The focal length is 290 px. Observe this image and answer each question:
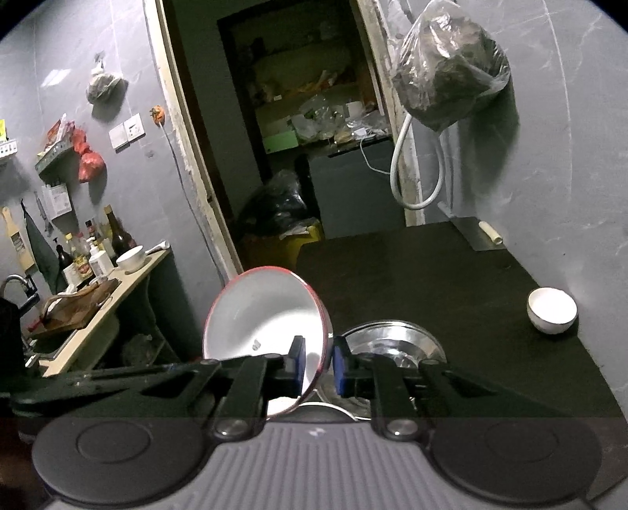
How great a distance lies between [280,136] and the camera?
194.4 cm

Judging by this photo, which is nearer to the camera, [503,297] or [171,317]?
[503,297]

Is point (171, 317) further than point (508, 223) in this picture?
Yes

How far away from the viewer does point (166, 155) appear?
902 mm

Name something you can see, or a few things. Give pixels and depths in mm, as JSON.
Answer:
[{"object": "small white bowl", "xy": [552, 310], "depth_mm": 323}]

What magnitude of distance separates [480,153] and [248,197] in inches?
71.12

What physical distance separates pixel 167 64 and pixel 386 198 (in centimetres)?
111.3

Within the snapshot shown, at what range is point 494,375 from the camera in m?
0.305

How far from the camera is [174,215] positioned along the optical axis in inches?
40.11

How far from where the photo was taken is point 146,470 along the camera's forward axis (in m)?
0.036

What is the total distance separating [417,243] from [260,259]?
5.115 feet

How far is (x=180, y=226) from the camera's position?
3.413 ft

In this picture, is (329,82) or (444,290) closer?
(444,290)

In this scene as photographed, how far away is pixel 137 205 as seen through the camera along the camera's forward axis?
0.997 meters

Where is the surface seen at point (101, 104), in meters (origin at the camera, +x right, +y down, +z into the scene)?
(-0.864, -0.666, 0.772)

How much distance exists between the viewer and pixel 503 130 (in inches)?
16.86

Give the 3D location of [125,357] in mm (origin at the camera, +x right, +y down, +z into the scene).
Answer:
(-824, 369, 1006)

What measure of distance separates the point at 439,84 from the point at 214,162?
90.8 centimetres
